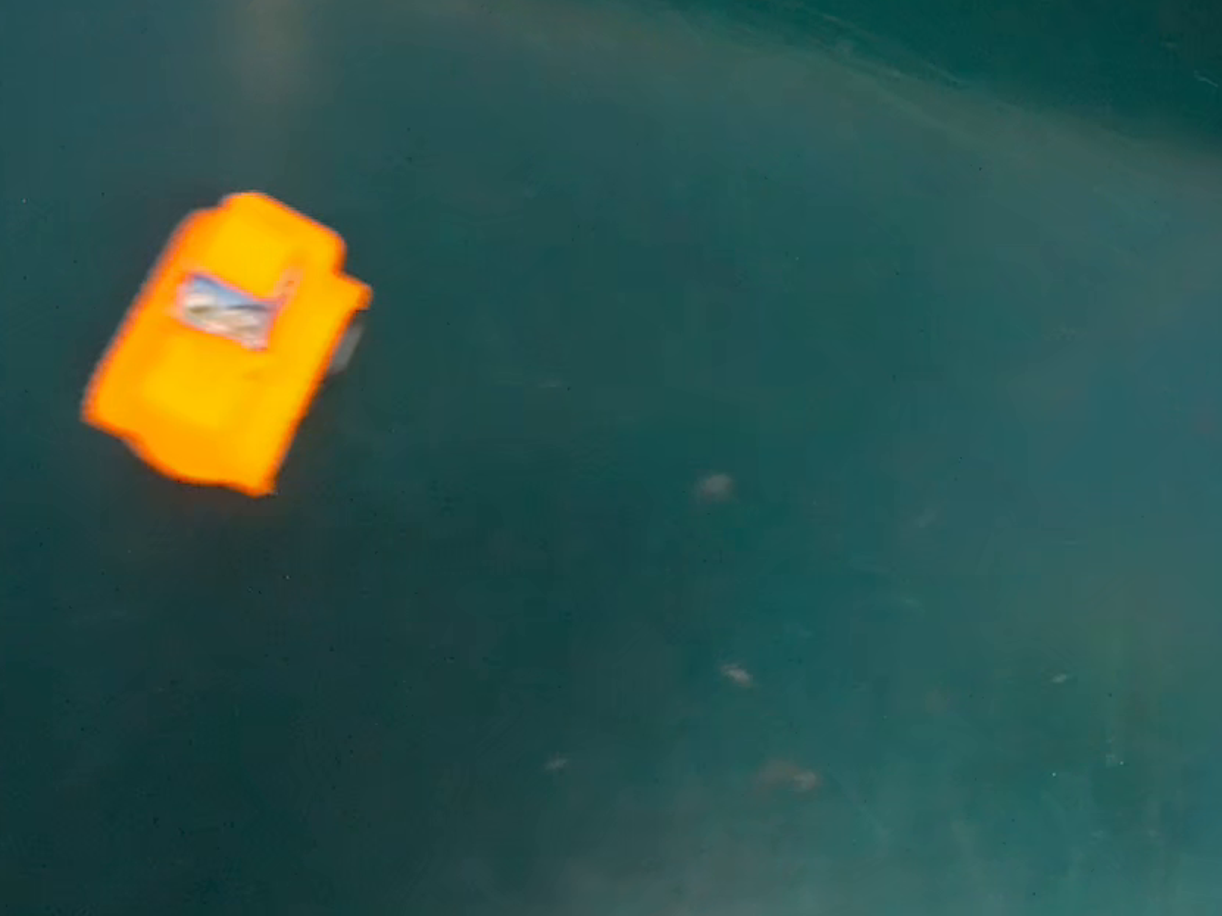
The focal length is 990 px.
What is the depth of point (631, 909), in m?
0.190
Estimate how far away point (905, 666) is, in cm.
22.9
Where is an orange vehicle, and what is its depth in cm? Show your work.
Pixel: (234, 338)
Opposite edges: (158, 470), (307, 219)
Size in pixels = sqrt((307 - 158)^2 + (470 - 219)^2) = 292 px
Real size: about 4.6 cm
Distance = focal length * real size / size in pixels = 990 * 4.6 / 292 = 15.6 cm
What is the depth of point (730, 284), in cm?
23.3
